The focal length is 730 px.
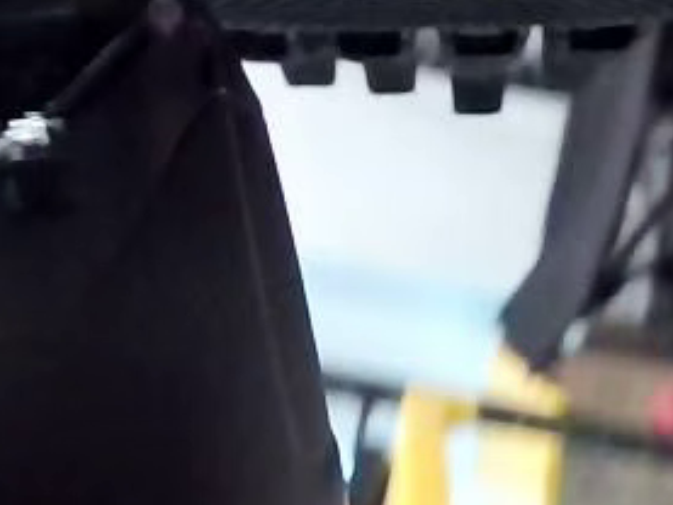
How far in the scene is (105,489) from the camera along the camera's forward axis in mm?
63

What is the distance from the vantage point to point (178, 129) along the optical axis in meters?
0.06

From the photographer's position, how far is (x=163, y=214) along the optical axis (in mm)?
62

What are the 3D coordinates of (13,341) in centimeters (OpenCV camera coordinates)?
(-2.3, 0.6, 5.5)

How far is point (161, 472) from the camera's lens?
6.5 centimetres

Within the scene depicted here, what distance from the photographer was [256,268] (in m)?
0.07

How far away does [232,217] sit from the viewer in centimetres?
6.8

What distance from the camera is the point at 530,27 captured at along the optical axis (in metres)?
0.09

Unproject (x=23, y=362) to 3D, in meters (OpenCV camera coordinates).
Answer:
(-0.023, 0.008, 0.056)

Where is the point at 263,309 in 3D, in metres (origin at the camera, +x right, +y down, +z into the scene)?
(-0.007, 0.005, 0.073)

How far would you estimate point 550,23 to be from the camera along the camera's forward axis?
87 millimetres

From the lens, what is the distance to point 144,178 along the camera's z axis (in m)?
0.06
